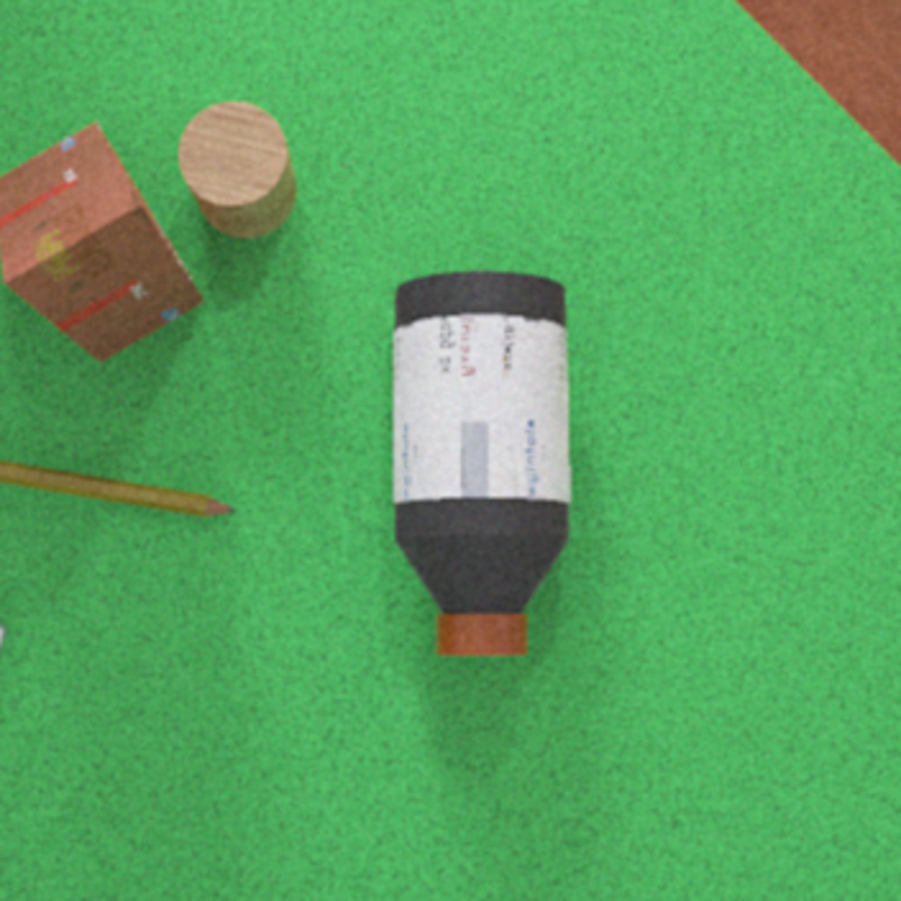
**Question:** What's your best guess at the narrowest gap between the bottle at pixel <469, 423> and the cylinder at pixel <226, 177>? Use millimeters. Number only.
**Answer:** 52

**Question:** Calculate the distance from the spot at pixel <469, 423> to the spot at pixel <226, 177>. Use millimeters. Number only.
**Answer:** 119

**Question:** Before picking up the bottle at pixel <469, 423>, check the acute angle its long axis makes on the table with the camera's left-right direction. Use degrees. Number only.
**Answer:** 90

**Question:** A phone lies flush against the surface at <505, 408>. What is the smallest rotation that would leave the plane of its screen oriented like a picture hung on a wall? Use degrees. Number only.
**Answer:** 76

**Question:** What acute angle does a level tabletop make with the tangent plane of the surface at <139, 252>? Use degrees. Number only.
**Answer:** 90

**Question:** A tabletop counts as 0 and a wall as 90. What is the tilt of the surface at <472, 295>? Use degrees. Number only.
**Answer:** 7

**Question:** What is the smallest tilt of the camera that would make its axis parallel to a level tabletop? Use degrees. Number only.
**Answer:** 83

